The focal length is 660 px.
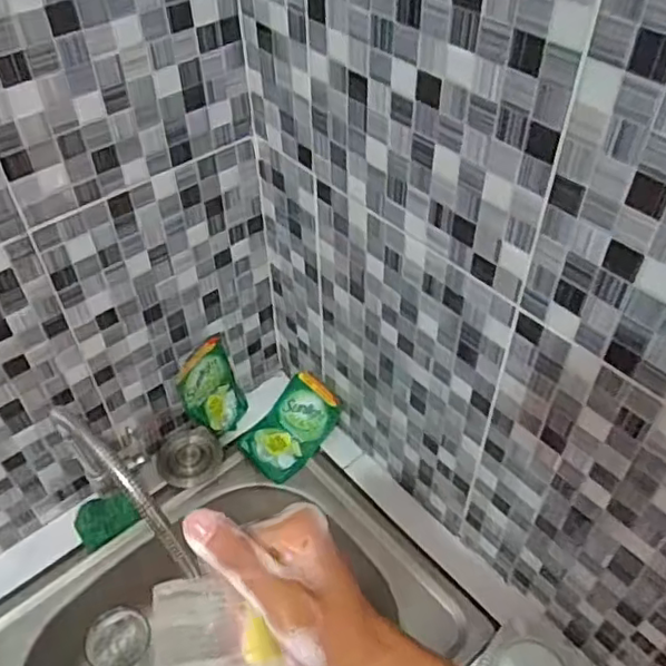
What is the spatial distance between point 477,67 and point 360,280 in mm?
281

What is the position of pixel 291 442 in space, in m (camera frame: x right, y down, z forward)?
(-0.057, 0.149, 0.895)

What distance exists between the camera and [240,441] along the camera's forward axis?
899 mm

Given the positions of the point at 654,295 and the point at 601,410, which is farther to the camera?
the point at 601,410

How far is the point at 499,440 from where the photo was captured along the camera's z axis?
0.628 metres

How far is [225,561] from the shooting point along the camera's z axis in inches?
12.49

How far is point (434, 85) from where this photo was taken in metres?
0.465

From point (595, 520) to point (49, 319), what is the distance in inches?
21.44

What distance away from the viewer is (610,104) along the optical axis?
371mm

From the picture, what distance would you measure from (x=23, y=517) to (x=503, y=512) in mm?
555

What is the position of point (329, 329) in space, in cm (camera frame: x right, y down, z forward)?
(-0.5, -0.5, 78.7)

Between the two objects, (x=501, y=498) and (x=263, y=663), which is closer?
(x=263, y=663)

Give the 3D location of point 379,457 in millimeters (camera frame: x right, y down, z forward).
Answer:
(60, 161, 852)

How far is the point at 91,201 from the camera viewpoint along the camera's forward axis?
1.991 feet

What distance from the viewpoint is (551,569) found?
0.668 metres

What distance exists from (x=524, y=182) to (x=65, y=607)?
0.677 metres

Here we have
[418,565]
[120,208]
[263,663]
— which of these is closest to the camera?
[263,663]

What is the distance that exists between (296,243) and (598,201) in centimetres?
38.9

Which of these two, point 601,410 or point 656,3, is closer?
point 656,3

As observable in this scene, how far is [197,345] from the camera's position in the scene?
819mm

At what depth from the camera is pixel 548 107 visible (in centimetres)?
40.4

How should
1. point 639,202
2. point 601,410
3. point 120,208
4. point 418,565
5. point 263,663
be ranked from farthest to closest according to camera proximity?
point 418,565
point 120,208
point 601,410
point 639,202
point 263,663

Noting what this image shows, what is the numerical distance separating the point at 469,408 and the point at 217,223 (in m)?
0.336
